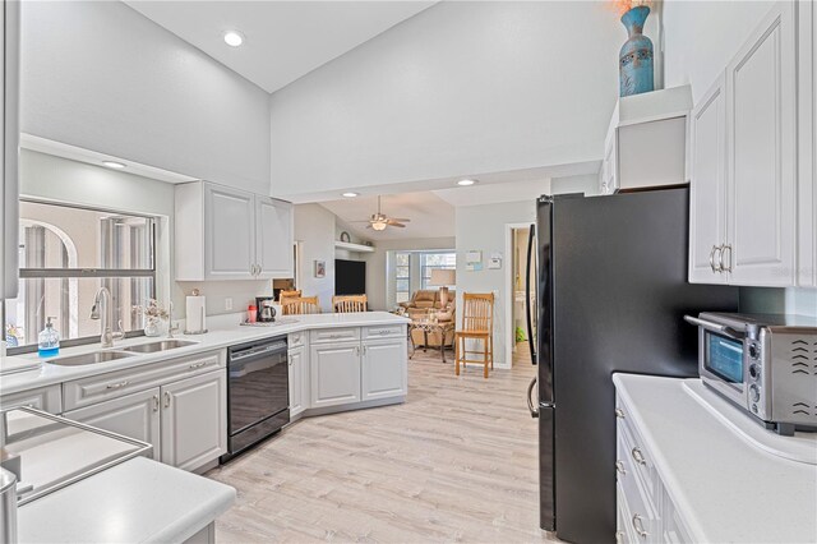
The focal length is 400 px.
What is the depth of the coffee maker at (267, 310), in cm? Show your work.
Edge pixels: (265, 296), (265, 322)
Physical span ≈ 25.3 cm
Apparent span = 322 - 296 = 26 px
Distance from the camera = focal length * physical span / apparent span = 400 * 25.3 / 26 = 389.2 cm
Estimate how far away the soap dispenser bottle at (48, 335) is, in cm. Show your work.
Edge pixels: (48, 316), (48, 357)
Physical span ≈ 24.0 cm
Apparent span = 357 - 316 = 41 px
Distance from the camera = focal length * physical span / apparent span = 400 * 24.0 / 41 = 234.1 cm
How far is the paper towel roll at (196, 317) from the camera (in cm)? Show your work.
Edge pixels: (195, 295), (195, 334)
Physical span ≈ 30.9 cm
Apparent span = 334 - 295 = 39 px
Distance from the camera = focal length * physical span / apparent span = 400 * 30.9 / 39 = 316.9 cm
